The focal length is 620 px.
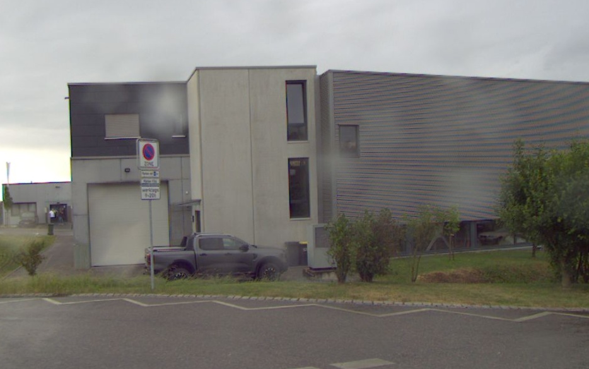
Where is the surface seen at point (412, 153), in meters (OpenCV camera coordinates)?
(5.36, -1.36, 30.79)

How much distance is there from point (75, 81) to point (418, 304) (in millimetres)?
23071

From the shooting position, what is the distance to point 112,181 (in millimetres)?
30019

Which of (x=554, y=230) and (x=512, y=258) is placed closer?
(x=554, y=230)

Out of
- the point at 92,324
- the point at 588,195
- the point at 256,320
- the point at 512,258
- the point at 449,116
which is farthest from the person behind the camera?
the point at 449,116

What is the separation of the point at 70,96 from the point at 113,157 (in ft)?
11.5

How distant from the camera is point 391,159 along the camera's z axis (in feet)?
98.9

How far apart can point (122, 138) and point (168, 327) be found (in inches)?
902

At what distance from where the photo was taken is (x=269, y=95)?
28800 millimetres

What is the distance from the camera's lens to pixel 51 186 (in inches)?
2776

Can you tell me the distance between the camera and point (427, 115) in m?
31.2

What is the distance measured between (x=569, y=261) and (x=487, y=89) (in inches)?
636

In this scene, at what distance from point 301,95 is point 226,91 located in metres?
3.52

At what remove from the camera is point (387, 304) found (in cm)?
1149

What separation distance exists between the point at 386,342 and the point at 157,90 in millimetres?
24582

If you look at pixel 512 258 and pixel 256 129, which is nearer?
pixel 512 258

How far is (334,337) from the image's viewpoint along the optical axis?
809 cm

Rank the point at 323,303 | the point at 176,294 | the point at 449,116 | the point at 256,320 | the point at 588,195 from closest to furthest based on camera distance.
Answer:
the point at 256,320, the point at 323,303, the point at 176,294, the point at 588,195, the point at 449,116

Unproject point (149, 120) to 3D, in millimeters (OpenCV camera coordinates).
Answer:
(-7213, -3046, 30331)

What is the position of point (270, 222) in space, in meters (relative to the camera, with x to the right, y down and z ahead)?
(-1.14, 1.67, 28.69)

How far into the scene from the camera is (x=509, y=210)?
1543cm

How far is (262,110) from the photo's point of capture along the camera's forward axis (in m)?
28.7

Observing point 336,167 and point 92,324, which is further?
point 336,167
